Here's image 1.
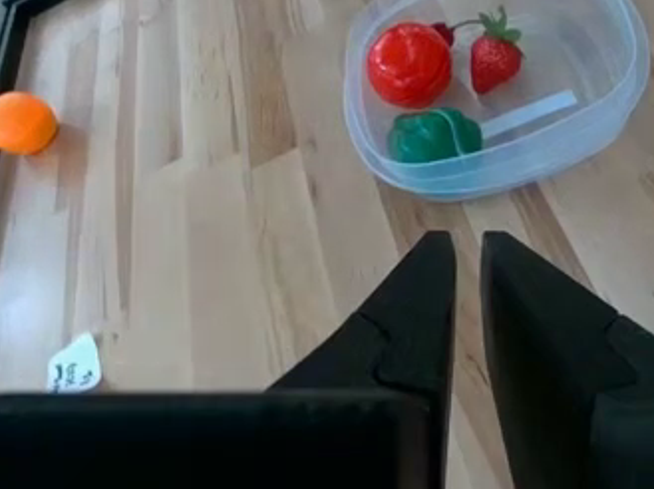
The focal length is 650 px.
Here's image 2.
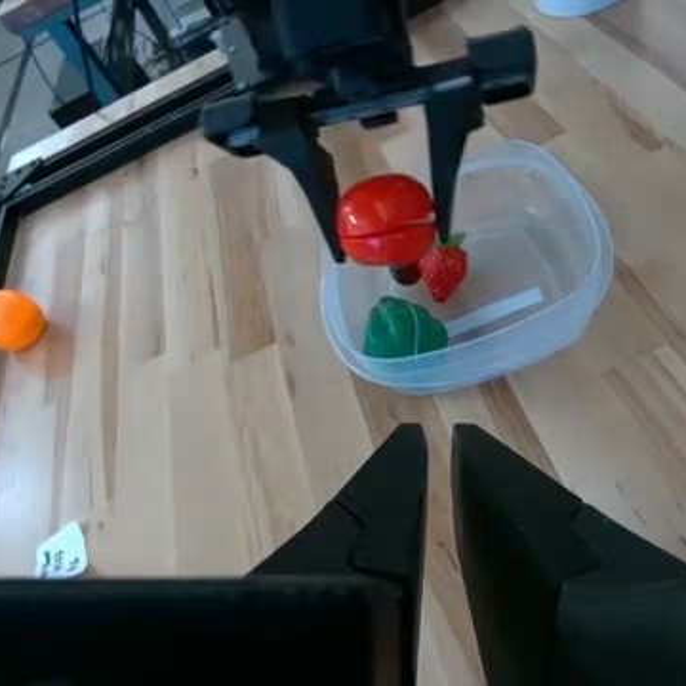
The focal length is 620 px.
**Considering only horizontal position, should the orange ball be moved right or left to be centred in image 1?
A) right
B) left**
A

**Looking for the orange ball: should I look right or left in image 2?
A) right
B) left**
B

